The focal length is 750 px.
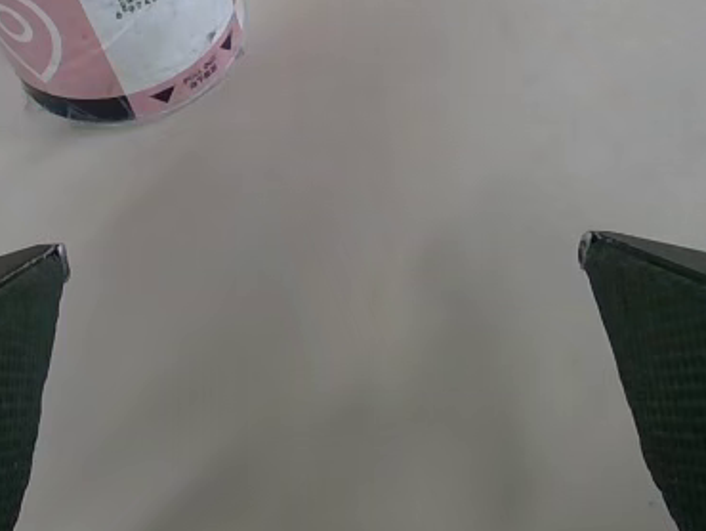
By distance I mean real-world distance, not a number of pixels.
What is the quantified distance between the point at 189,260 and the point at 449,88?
75 mm

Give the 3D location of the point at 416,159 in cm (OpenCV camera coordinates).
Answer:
(1.4, -2.4, 17.1)

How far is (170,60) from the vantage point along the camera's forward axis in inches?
6.93

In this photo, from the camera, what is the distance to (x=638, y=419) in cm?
9.4

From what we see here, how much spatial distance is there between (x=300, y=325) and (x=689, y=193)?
3.32 inches

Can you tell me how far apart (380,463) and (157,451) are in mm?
39

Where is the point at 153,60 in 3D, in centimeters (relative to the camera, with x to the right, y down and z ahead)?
(-4.8, -4.9, 17.3)

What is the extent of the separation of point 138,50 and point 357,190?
61 mm

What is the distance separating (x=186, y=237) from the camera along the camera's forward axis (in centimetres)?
16.6

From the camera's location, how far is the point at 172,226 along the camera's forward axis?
0.168 meters

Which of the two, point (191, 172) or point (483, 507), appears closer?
point (483, 507)

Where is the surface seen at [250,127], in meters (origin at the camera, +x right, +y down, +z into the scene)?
(-0.025, -0.034, 0.184)

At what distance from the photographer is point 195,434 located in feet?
0.440

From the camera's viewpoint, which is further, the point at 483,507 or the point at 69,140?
the point at 69,140

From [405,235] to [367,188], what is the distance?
16 mm

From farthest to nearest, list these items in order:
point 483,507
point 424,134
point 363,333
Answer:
point 424,134 > point 363,333 > point 483,507

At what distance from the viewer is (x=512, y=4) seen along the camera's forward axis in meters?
0.197

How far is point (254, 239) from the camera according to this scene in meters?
0.163

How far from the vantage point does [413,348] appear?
14.4 centimetres

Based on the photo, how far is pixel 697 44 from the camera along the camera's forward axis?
18.3 centimetres

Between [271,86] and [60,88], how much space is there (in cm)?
5.3

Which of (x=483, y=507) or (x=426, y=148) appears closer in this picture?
(x=483, y=507)

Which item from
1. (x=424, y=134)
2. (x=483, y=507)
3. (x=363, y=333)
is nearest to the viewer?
(x=483, y=507)
